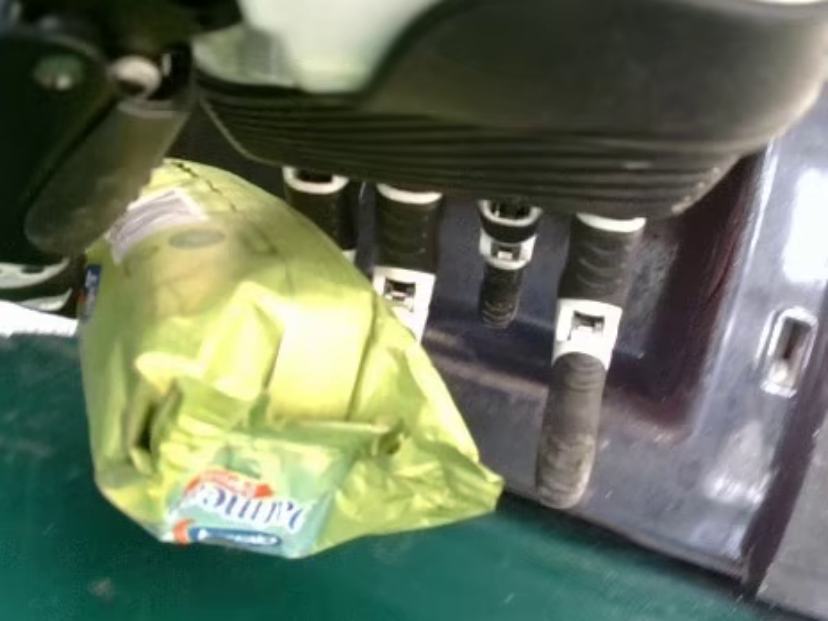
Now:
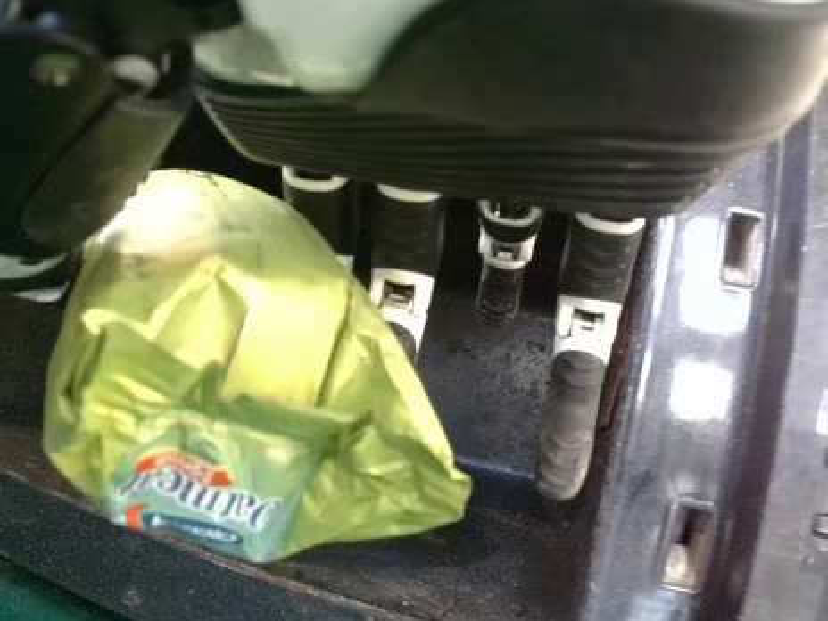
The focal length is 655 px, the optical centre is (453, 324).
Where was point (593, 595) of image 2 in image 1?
[709, 383]
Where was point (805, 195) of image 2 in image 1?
out of view
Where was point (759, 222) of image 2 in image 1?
out of view
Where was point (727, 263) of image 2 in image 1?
out of view
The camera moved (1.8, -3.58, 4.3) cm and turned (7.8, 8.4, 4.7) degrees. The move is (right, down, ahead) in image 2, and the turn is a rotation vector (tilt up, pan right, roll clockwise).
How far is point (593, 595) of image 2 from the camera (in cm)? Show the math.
Match in image 1: (709, 383)
Lens distortion: too large to triangulate
Depth by eye ≈ 18.1 cm
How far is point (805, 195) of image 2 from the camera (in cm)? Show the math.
Match in image 1: out of view, so can't triangulate
Depth by eye ≈ 16.2 cm
